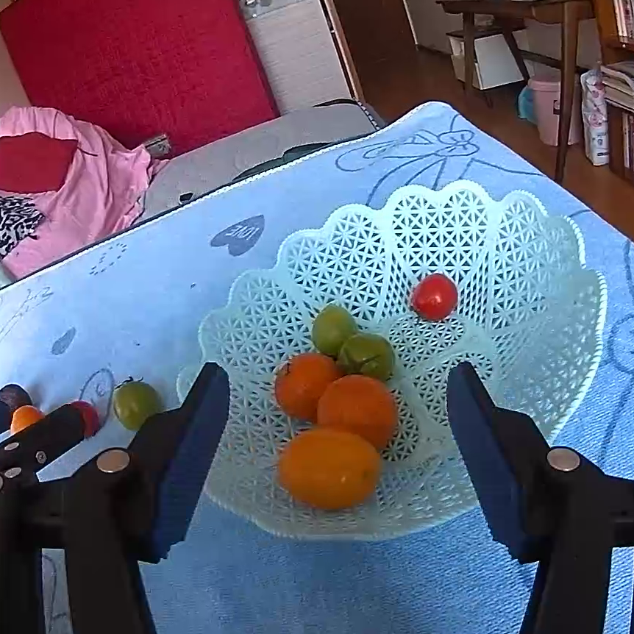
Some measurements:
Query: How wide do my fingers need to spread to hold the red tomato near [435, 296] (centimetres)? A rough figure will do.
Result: about 3 cm
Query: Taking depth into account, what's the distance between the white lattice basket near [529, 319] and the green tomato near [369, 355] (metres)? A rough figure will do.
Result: about 0.09 m
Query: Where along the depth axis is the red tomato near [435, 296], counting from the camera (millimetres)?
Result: about 255 mm
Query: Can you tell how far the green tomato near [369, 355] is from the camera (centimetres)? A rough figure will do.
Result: about 23 cm
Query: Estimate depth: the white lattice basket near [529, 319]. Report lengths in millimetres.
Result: about 218 mm
